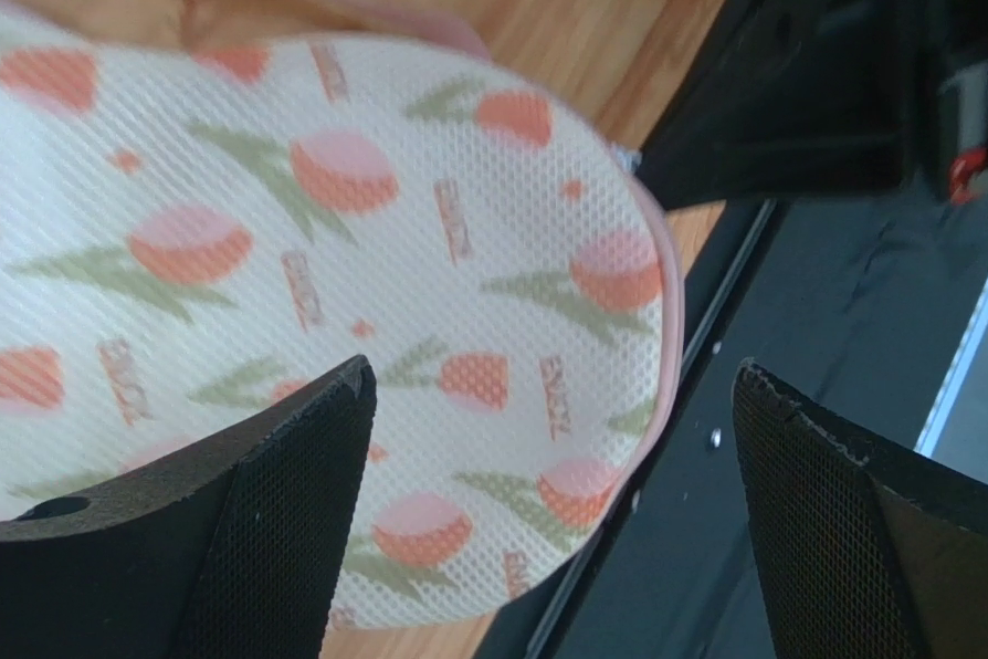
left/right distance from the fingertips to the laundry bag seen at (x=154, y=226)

left: 10.6 centimeters

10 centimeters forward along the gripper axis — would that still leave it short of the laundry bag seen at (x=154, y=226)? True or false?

false

